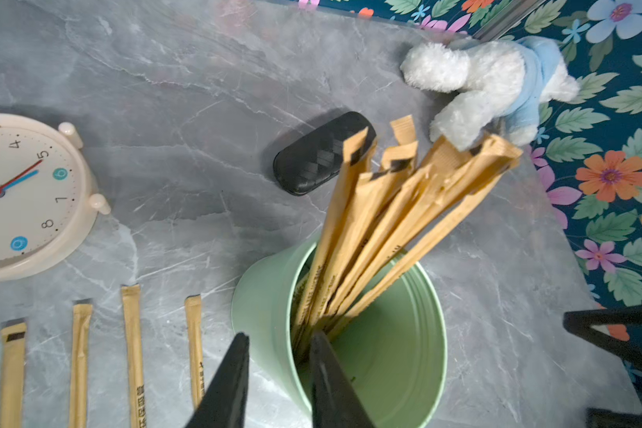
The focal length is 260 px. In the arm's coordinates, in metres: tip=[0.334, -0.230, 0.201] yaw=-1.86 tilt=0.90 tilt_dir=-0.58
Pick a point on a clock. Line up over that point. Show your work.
Clock: at (13, 202)
Where the gripper would land: (219, 322)
Offset right in the image: about -0.173 m
Offset up in the image: about 0.085 m
Image right, in the arm's axes = (cos(yaw), sin(yaw)) = (cos(-1.86), sin(-1.86)) = (-0.285, -0.958)
Image up, in the arm's axes = (-sin(yaw), cos(yaw)) = (0.958, -0.285)
Move = offset right * image right + offset up * image up = -0.173 * (-0.285, -0.958) + 0.085 * (0.958, -0.285) = (0.131, 0.142) m
New position = tip + move = (0.334, -0.230) + (0.131, 0.142) = (0.465, -0.088) m
Distance to move = sqrt(0.131^2 + 0.142^2) = 0.193 m
Lined up before the move (within 0.02 m)? 0.193 >= 0.02, so no
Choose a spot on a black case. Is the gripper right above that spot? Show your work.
Black case: at (307, 163)
Where the gripper would land: (219, 322)
Offset right in the image: about 0.082 m
Offset up in the image: about 0.159 m
Image right, in the arm's axes = (cos(yaw), sin(yaw)) = (cos(-1.86), sin(-1.86)) = (-0.285, -0.958)
Image up, in the arm's axes = (-sin(yaw), cos(yaw)) = (0.958, -0.285)
Move = offset right * image right + offset up * image up = 0.082 * (-0.285, -0.958) + 0.159 * (0.958, -0.285) = (0.129, -0.124) m
New position = tip + move = (0.334, -0.230) + (0.129, -0.124) = (0.463, -0.354) m
Distance to move = sqrt(0.129^2 + (-0.124)^2) = 0.179 m
Lined up (within 0.02 m)? 0.179 >= 0.02, so no
